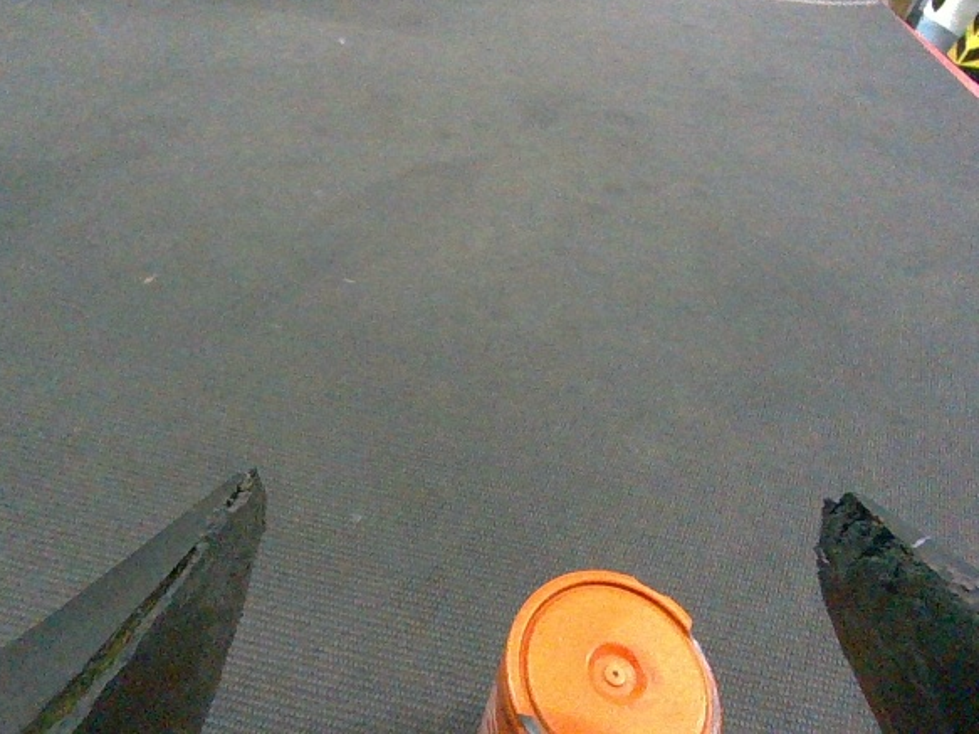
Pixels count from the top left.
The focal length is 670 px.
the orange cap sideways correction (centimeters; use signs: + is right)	2.2
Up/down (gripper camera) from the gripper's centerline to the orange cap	down
